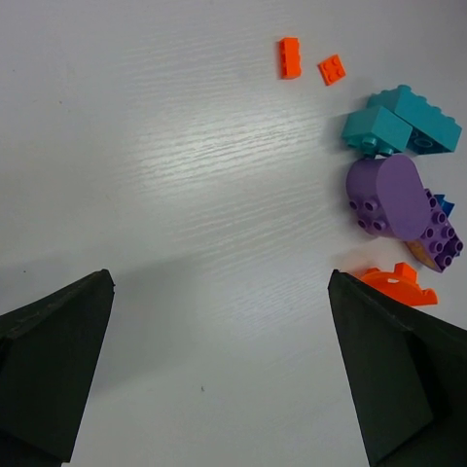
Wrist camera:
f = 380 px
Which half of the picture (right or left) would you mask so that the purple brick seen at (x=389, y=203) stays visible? Left.
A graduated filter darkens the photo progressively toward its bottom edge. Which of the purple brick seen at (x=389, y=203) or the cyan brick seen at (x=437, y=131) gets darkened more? The purple brick.
